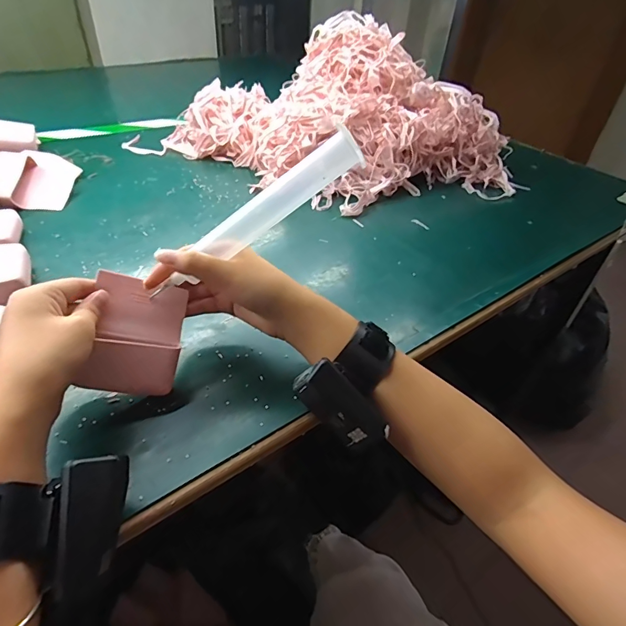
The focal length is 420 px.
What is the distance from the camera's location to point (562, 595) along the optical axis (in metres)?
0.252

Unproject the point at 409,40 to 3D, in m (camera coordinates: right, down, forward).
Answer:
(0.502, -1.421, 2.187)

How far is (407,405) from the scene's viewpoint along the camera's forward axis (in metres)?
0.313

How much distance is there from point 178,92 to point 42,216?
1.433 metres

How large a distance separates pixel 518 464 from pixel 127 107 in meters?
1.901

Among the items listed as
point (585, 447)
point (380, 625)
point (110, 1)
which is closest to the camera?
point (380, 625)

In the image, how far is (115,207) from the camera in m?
0.551

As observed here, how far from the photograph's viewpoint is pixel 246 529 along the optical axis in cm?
63.5

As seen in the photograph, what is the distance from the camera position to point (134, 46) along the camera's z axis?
1563 millimetres

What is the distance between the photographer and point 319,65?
666 mm

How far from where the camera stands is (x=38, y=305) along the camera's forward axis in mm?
272

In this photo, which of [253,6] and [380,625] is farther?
[253,6]

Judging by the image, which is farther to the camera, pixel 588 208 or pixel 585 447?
pixel 585 447

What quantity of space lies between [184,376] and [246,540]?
393 millimetres

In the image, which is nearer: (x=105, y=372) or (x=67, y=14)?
(x=105, y=372)

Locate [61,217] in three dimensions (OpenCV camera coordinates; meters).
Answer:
(-0.315, -0.119, 0.526)

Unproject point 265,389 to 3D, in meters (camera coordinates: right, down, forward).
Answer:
(-0.039, 0.063, 0.346)

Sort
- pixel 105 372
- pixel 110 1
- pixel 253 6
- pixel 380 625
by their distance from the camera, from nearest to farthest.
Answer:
pixel 105 372
pixel 380 625
pixel 110 1
pixel 253 6

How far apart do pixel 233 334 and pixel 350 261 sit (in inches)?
6.82

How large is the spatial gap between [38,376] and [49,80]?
1791 millimetres

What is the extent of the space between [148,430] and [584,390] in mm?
1282

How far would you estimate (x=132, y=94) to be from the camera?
166.9cm

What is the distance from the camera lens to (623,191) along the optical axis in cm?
66.7
